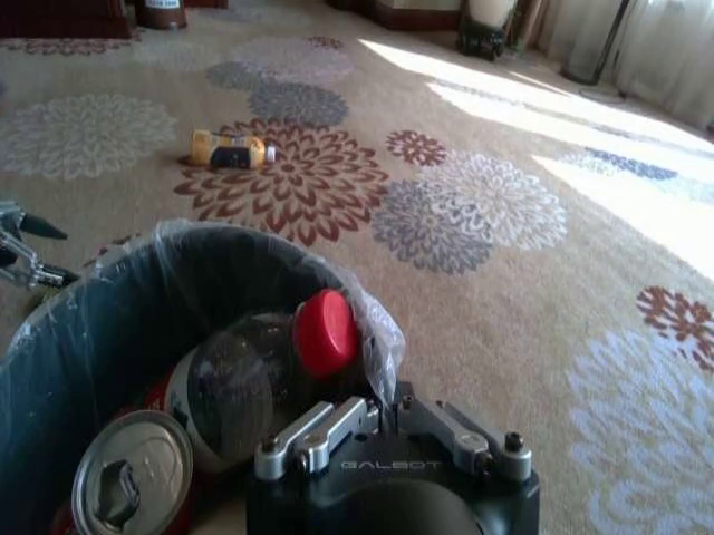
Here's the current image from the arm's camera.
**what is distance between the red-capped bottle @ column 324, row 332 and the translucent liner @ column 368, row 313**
Just about 2.8 centimeters.

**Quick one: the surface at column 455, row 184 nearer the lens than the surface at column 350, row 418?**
No.

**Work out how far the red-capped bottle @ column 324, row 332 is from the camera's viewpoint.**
It's about 16.6 centimeters away.

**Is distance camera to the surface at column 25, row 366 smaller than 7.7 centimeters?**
No.

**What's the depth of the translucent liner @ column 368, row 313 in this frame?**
It's roughly 18.5 centimeters from the lens.

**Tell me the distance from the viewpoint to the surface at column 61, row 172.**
It's about 87.1 centimeters away.

